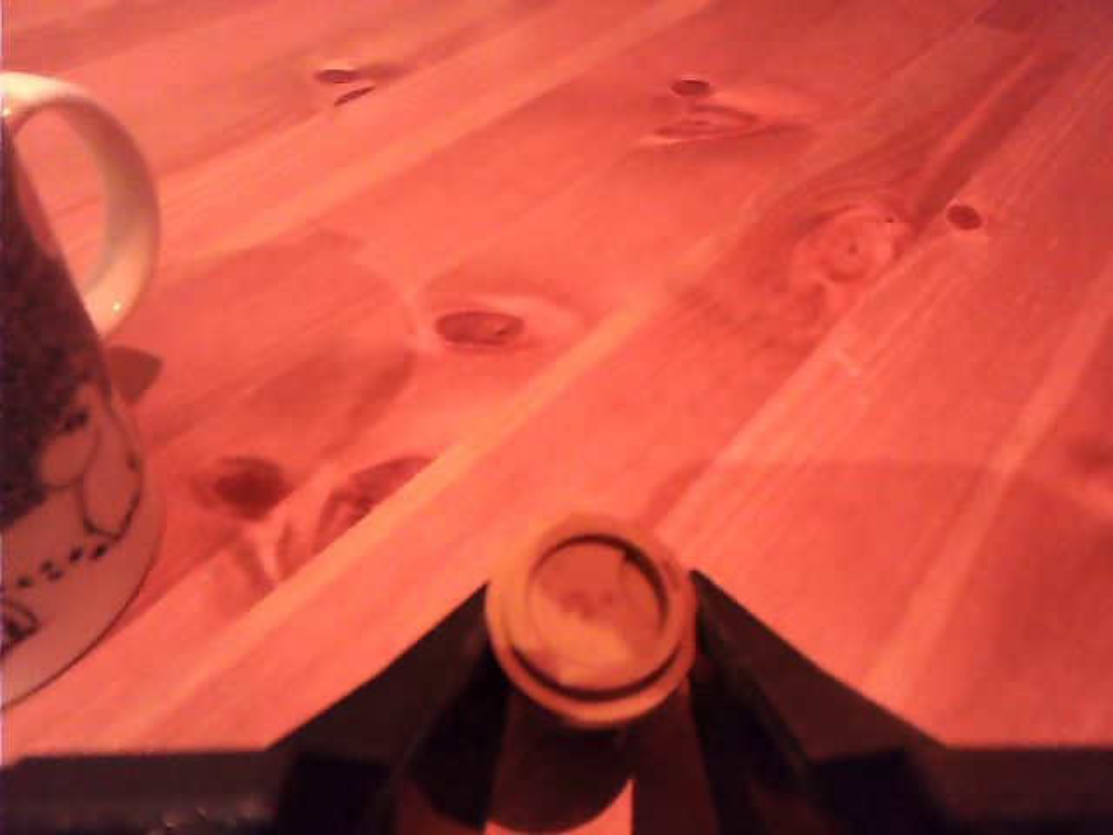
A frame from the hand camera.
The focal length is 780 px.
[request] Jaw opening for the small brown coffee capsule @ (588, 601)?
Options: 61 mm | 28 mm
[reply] 28 mm
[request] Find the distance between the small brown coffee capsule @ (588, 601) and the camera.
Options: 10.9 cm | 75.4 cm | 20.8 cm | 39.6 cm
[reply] 10.9 cm
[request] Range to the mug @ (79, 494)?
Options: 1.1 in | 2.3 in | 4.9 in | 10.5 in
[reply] 4.9 in
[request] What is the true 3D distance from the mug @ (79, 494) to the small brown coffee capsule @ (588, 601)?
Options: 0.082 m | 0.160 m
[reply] 0.082 m
